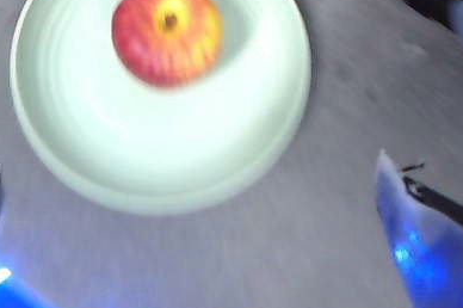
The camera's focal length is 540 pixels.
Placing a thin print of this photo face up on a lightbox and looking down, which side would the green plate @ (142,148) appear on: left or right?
left
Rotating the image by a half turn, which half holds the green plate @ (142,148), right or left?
right
